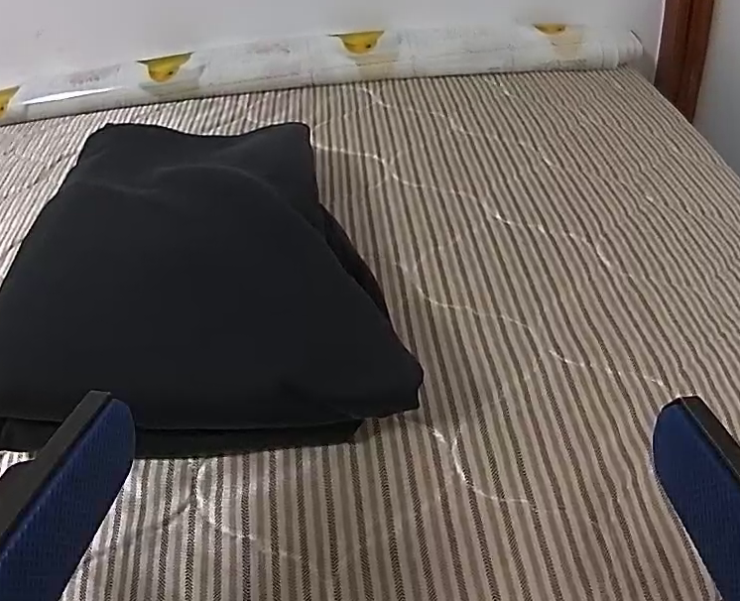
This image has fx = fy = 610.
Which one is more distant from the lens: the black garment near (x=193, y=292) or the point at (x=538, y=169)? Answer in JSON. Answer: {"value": "point at (x=538, y=169)"}
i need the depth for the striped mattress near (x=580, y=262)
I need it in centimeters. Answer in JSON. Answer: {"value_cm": 48.4}
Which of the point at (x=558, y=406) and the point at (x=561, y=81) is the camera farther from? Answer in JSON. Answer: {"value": "point at (x=561, y=81)"}
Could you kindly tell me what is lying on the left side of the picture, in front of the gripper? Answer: It is a folded piece of black cloth, probably a garment.
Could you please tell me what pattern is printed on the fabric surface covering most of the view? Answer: Brown and beige stripes
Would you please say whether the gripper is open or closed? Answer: Open
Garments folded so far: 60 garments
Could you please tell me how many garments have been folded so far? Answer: 60 garments
